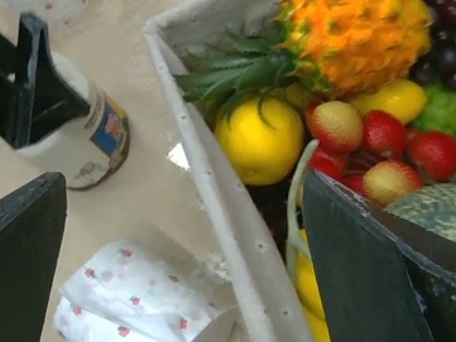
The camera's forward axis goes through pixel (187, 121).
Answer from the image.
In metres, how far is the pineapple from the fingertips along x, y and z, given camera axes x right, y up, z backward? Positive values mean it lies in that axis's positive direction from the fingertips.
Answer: (0.111, 0.077, -0.186)
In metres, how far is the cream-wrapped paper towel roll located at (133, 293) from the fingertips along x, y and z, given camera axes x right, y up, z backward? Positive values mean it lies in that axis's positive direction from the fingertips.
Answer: (-0.042, -0.121, -0.250)
